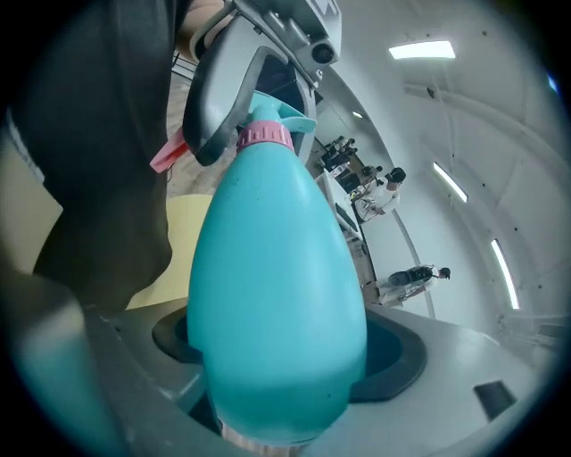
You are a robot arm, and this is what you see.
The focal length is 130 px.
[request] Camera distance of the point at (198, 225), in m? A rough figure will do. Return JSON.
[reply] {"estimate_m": 0.4}
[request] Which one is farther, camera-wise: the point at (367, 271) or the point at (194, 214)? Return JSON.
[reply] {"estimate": "point at (367, 271)"}
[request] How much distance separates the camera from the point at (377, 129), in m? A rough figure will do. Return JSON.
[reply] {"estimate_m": 3.1}
